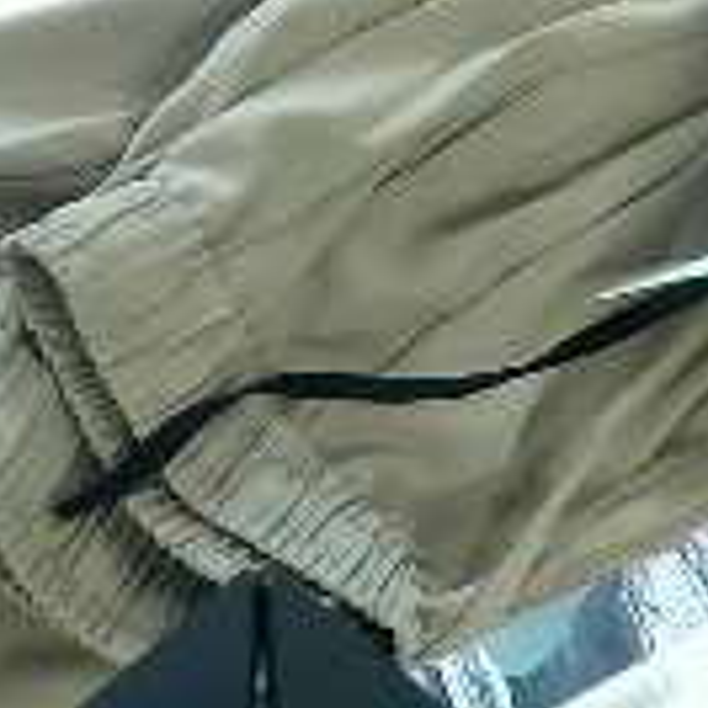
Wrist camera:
> Please give distance of the surface at (151, 396) from the surface at (231, 274).
Approx. 4.5cm.
> What's the range from the camera to the surface at (439, 263)?
Approx. 42.3cm.
> Give the 3D distance separating the surface at (23, 561) and the surface at (173, 130).
Approx. 14.1cm.
